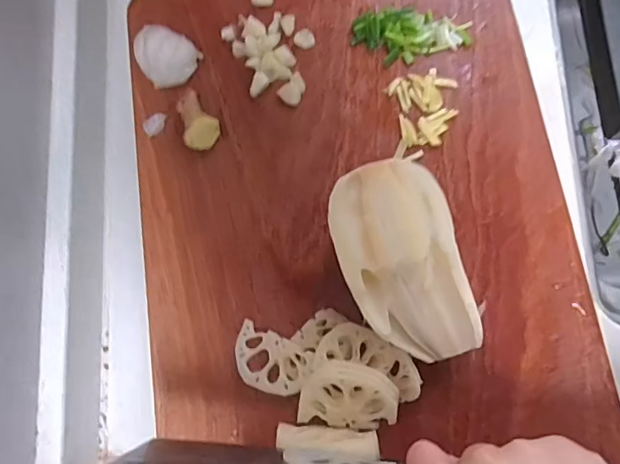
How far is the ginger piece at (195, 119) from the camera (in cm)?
37.9
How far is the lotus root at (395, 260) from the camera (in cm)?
32.1
